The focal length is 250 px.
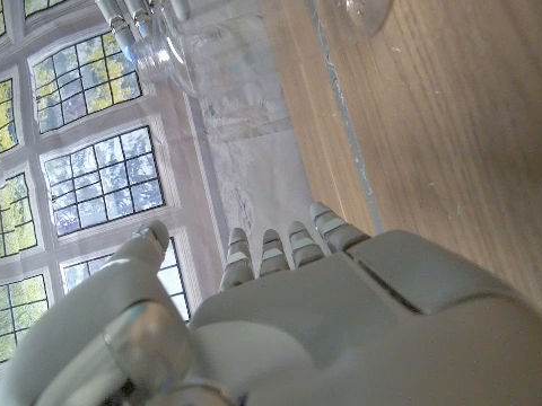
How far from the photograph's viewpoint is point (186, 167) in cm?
50.7

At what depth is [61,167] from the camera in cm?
50.7

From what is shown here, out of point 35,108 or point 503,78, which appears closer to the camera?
point 503,78

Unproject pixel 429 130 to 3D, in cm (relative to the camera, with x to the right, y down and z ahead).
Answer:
(9.0, -3.9, 16.3)

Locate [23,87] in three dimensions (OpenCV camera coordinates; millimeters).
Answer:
(-601, -259, 532)

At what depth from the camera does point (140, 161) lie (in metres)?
0.503

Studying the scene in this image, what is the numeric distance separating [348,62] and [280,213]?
0.316 meters

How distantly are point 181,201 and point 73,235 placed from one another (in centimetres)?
25.6

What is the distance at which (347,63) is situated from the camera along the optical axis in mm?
238

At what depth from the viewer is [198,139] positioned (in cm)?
51.5

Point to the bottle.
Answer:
(158,46)

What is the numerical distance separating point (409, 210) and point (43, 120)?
0.731m

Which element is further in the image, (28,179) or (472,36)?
(28,179)

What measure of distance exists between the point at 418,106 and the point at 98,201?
0.570 metres

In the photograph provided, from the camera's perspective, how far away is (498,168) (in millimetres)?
129

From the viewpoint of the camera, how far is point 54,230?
1.636 feet

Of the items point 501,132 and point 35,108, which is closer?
point 501,132

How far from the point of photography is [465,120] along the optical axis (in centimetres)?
13.9
